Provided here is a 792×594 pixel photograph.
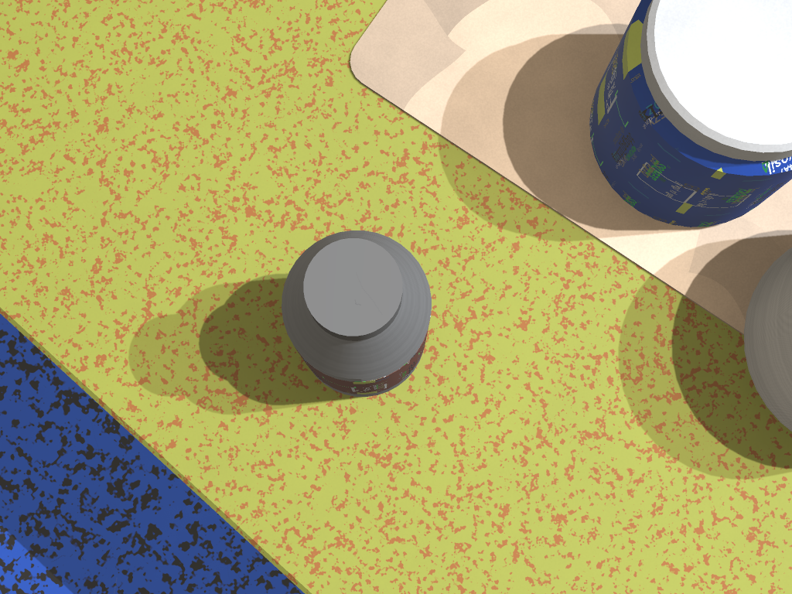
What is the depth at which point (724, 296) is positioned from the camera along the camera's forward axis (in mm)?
525

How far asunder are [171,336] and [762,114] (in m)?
0.240

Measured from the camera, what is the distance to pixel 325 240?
44.1cm

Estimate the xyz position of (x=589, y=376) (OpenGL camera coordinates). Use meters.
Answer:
(0.076, -0.031, -0.522)

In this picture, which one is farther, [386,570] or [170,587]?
[170,587]

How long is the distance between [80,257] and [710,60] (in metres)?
0.255

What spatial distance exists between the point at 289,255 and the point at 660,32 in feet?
0.582

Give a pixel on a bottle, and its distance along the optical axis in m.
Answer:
(357,312), 0.402 m

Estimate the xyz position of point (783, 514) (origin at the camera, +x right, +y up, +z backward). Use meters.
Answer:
(0.149, -0.084, -0.515)

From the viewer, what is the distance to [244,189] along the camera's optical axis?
0.533 metres

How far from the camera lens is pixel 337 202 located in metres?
0.532

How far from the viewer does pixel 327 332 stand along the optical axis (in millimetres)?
412

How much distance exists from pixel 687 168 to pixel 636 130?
0.023 m

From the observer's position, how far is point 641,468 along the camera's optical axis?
1.697ft

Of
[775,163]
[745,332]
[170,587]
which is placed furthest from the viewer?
[170,587]

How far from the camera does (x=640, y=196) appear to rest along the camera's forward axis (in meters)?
0.507

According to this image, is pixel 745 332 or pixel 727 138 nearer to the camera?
pixel 727 138

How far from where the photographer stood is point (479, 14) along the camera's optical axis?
0.542 meters
